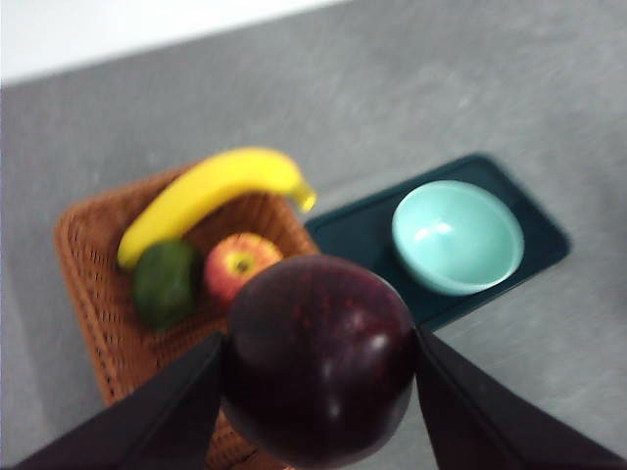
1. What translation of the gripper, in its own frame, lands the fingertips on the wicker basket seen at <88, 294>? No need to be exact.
19 cm to the left, 10 cm down and 22 cm forward.
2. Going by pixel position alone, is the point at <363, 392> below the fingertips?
Yes.
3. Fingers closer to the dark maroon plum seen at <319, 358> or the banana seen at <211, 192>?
The dark maroon plum.
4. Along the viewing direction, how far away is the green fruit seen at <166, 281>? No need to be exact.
37 cm.
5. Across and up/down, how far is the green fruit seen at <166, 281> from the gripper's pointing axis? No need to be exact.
13 cm to the left and 10 cm down.
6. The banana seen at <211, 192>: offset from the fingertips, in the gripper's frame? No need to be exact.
10 cm to the left, 3 cm down and 29 cm forward.
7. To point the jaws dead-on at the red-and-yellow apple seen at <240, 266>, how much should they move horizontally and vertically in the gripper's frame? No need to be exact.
7 cm to the left and 8 cm down.
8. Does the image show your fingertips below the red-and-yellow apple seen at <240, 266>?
Yes.
